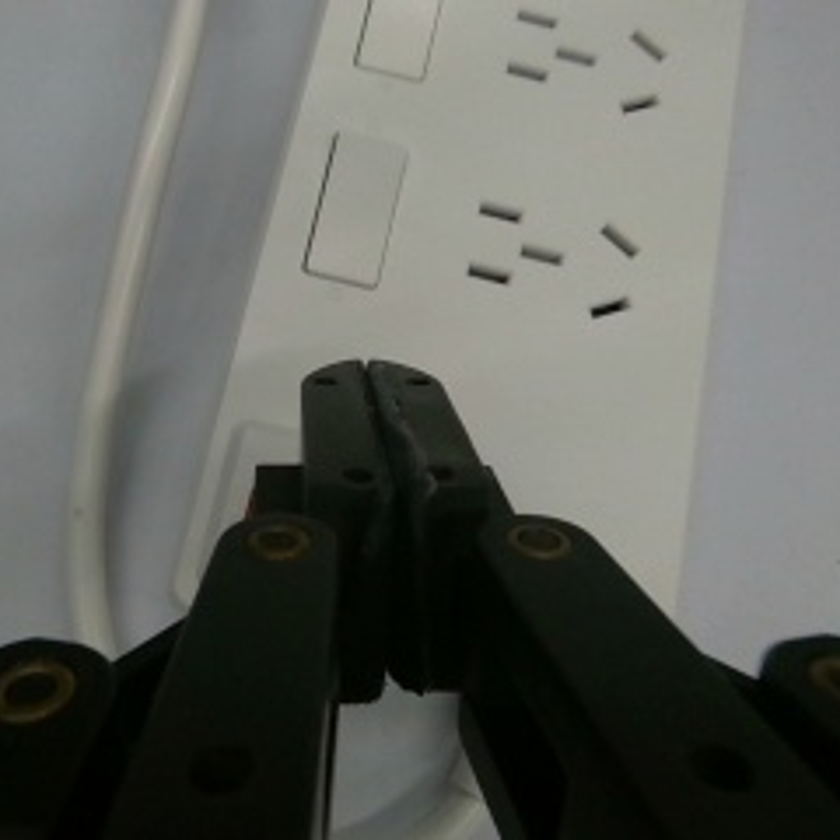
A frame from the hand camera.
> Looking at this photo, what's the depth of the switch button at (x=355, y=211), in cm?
14.1 centimetres
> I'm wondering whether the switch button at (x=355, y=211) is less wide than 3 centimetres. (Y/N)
Y
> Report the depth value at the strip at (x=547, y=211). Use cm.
14.4 centimetres
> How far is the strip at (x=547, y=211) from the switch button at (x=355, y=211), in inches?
1.5 inches
